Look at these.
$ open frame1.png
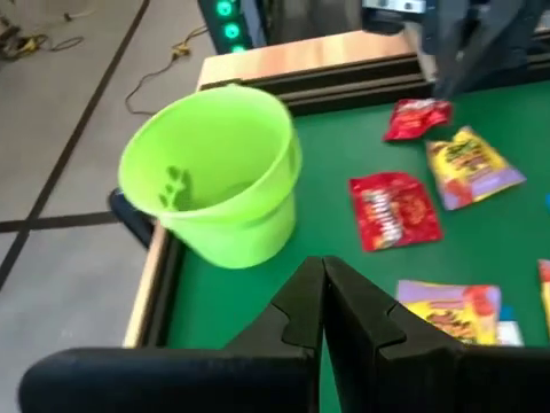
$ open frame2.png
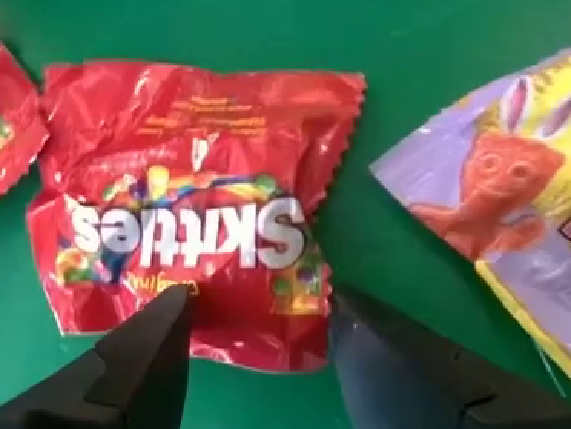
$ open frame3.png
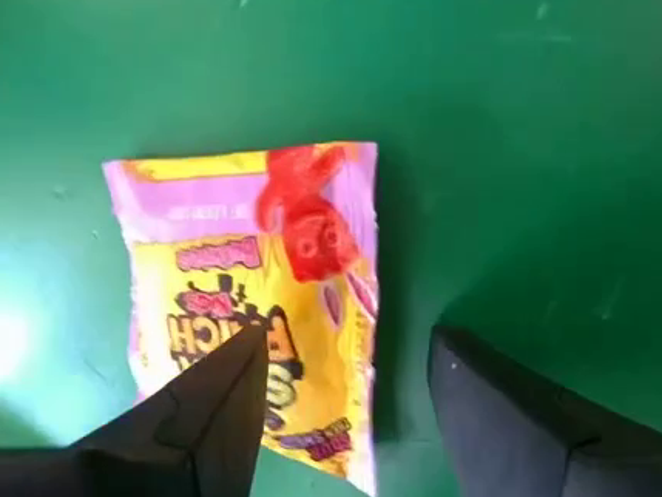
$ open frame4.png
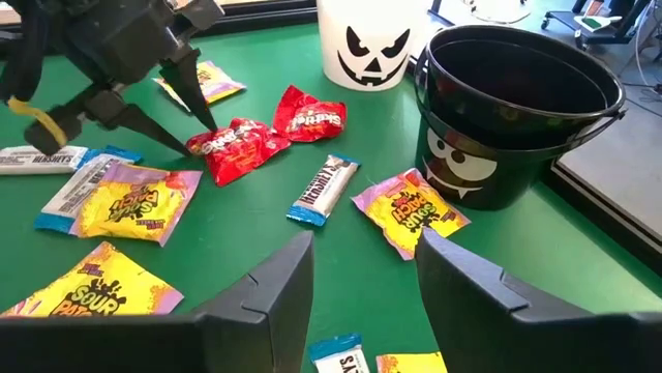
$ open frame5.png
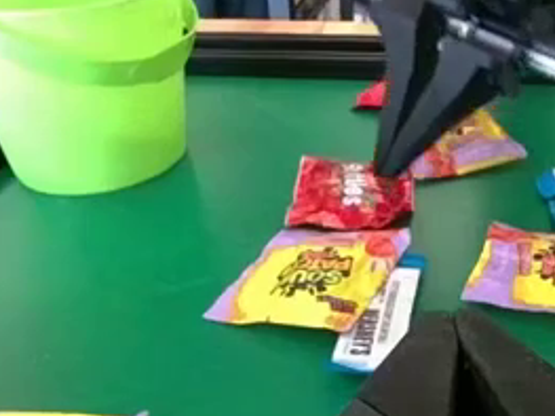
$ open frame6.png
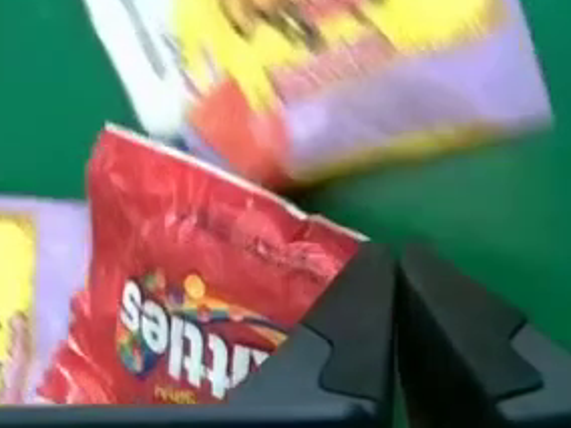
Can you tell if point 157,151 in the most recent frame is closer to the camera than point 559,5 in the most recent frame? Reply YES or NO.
NO.
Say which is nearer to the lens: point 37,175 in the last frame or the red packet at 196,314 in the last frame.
red packet at 196,314 in the last frame
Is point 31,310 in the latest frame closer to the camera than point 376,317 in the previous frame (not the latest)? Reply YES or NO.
YES.
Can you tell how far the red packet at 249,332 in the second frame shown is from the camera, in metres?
0.108
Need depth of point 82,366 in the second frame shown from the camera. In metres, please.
0.064
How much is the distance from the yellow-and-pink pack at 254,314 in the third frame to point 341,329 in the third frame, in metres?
0.020
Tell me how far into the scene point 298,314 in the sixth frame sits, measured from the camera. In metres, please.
0.132
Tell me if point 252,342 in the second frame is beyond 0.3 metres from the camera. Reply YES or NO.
NO.
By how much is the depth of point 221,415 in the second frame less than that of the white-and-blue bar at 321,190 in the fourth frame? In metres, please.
0.187
